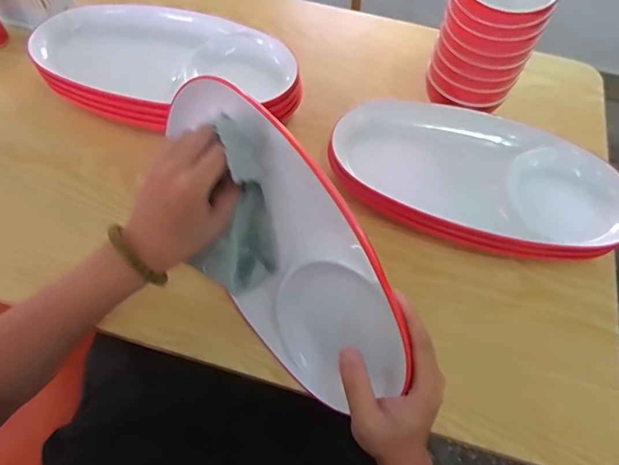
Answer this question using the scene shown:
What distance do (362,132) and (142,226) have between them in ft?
0.954

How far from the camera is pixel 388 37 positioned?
2.351 ft

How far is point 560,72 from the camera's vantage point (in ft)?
2.244

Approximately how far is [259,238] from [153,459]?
11.14 inches

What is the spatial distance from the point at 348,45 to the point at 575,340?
509 mm

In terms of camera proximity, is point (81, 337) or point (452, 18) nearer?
point (81, 337)

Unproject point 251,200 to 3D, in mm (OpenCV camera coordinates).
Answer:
(-57, -31, 451)

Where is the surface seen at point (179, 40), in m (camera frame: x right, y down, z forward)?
(-0.170, -0.250, 0.601)

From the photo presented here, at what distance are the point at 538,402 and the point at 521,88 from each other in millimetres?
447

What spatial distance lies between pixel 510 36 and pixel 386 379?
38.6 centimetres

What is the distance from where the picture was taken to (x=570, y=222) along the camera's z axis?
52.0 centimetres

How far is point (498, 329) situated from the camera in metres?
0.488

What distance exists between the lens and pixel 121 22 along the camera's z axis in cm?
60.2

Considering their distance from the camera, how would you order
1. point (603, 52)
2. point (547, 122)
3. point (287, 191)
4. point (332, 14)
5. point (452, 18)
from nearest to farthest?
point (287, 191)
point (452, 18)
point (547, 122)
point (332, 14)
point (603, 52)

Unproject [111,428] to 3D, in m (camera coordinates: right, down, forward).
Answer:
(-0.228, 0.225, 0.530)

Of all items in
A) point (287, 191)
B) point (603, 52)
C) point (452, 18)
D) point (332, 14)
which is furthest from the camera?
point (603, 52)

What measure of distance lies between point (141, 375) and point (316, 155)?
1.128 feet

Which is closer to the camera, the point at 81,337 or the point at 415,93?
the point at 81,337

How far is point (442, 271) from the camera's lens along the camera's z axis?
509 mm

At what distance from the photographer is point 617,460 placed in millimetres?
422

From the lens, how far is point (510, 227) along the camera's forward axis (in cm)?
53.8

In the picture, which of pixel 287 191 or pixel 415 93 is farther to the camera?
pixel 415 93

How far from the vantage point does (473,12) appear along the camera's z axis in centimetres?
49.9
